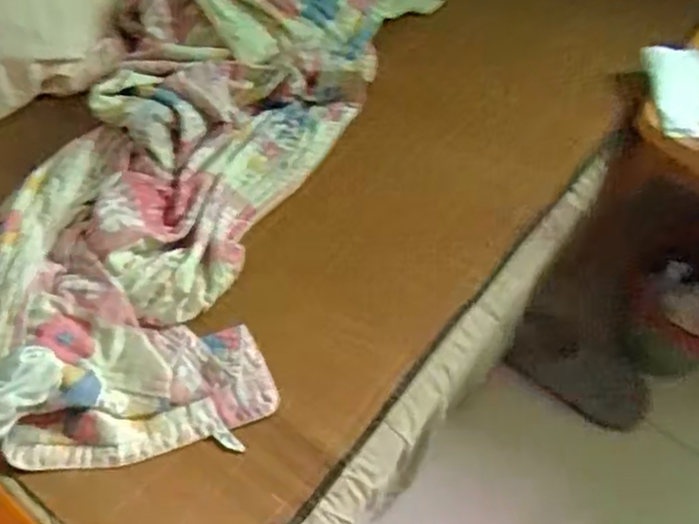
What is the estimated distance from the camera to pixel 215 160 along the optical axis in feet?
3.275

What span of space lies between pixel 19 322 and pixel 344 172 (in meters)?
0.486

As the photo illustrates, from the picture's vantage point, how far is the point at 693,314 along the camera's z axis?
125.8 cm

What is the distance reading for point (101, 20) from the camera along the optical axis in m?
1.065

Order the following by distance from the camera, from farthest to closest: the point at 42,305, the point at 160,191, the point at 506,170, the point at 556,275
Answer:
the point at 556,275 → the point at 506,170 → the point at 160,191 → the point at 42,305

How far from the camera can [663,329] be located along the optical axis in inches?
50.07

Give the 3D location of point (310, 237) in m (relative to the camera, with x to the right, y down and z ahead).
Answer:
(-0.060, -0.035, 1.006)

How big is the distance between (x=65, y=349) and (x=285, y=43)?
537 mm

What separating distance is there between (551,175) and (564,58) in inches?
17.15

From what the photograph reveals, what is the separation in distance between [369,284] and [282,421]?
223 mm

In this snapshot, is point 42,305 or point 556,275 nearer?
point 42,305

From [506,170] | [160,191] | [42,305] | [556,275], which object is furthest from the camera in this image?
[556,275]

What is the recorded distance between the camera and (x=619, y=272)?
4.219 feet

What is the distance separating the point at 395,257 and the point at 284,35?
366 mm

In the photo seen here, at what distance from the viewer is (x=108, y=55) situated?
106.1 centimetres

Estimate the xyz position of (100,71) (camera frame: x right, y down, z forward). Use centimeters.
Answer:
(-37.7, -28.6, 105.9)

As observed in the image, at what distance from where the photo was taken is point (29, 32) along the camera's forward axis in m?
1.020

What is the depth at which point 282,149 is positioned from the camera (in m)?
1.053

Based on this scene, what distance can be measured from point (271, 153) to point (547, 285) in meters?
0.561

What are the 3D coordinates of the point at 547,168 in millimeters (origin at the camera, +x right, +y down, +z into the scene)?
(268, -131, 1047)

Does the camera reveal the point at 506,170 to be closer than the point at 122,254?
No

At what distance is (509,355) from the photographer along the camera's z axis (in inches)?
50.64

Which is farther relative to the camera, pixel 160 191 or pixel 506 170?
pixel 506 170
